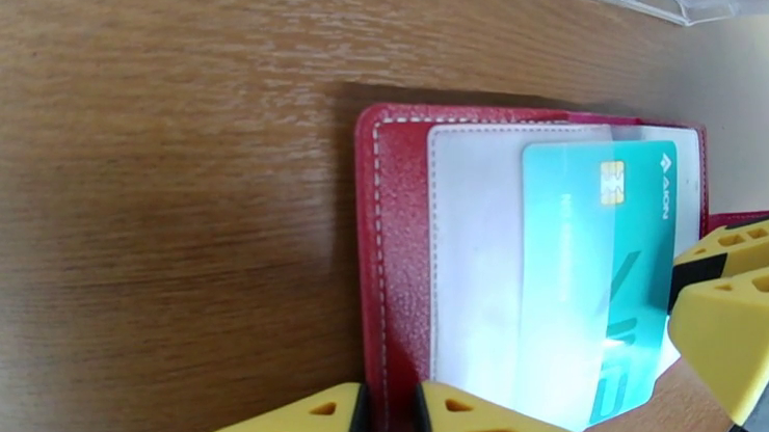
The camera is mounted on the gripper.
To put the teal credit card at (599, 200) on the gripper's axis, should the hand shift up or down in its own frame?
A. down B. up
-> B.
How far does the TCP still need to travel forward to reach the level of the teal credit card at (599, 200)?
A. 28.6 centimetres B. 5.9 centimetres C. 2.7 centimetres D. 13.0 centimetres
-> C.
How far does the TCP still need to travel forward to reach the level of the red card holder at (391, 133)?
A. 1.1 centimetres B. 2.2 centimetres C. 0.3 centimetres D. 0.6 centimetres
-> B.
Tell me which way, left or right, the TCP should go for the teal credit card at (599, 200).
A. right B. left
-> A.
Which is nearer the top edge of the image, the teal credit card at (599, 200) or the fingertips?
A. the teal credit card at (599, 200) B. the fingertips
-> A.
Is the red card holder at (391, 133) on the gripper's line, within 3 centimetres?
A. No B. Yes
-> A.
